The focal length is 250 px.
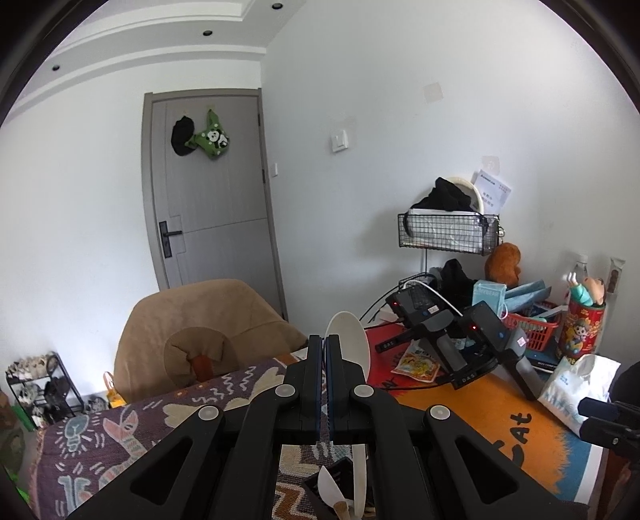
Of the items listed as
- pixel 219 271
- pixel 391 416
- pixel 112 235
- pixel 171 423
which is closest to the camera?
pixel 391 416

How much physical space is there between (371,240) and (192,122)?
4.464ft

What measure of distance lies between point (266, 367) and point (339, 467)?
0.369 meters

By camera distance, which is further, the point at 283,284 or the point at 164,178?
the point at 283,284

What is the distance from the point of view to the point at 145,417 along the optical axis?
0.327 m

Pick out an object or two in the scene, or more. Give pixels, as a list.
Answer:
- holder (343, 485)

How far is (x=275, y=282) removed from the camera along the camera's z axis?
1848mm

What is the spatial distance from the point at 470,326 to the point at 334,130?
984mm

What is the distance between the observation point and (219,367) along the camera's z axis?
0.594m

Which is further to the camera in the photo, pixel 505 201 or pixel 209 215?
pixel 209 215

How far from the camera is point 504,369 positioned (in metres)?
0.320

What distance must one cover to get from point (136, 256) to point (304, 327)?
124.6cm

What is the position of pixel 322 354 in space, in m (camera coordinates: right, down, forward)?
(0.000, 0.034, 0.108)

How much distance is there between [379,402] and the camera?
72 mm

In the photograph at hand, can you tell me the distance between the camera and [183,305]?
59.7cm

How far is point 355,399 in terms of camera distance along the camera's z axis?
2.89 inches

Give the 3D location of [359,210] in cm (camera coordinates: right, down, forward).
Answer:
(15.5, -27.8, 97.8)

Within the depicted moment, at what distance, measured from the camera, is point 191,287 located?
0.633 m
